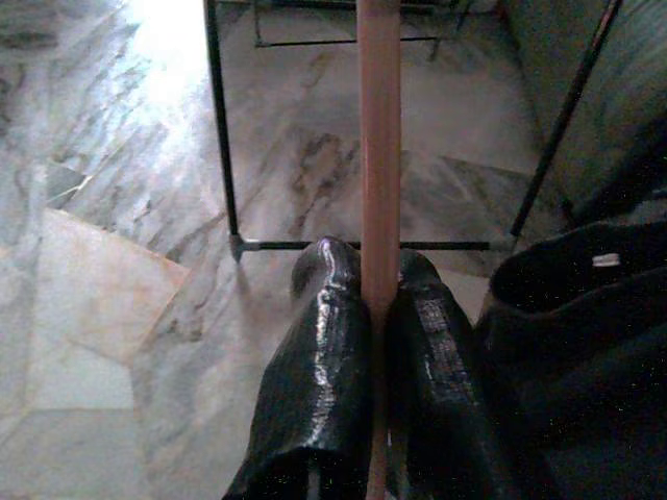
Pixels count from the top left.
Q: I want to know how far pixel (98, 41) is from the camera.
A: 1.071 metres
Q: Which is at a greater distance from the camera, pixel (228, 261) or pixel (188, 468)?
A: pixel (228, 261)
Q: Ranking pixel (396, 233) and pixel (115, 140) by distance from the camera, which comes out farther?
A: pixel (115, 140)
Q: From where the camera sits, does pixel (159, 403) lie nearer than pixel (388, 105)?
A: no
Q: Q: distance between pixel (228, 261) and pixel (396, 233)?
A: 0.782 metres
